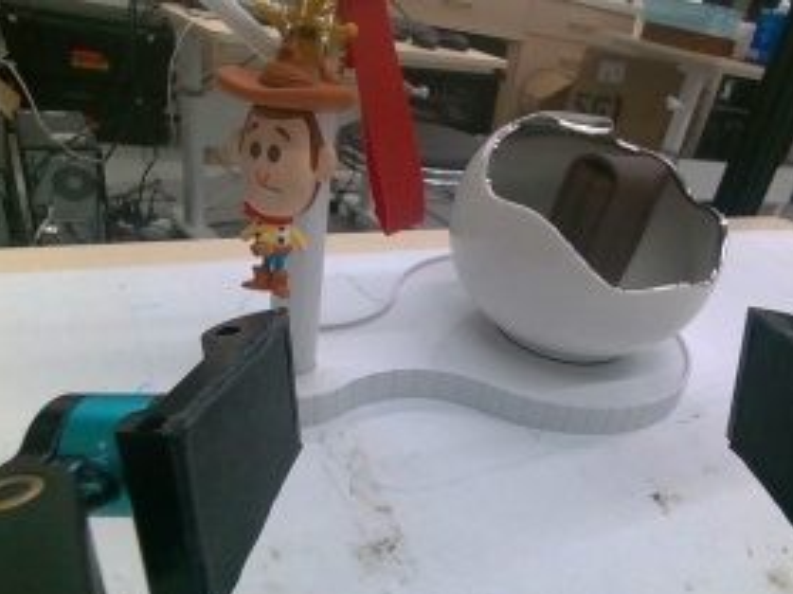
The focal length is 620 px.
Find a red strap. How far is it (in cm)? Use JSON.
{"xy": [390, 146], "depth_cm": 22.7}
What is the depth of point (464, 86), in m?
2.833
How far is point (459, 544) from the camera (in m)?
0.218
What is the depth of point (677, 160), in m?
2.261
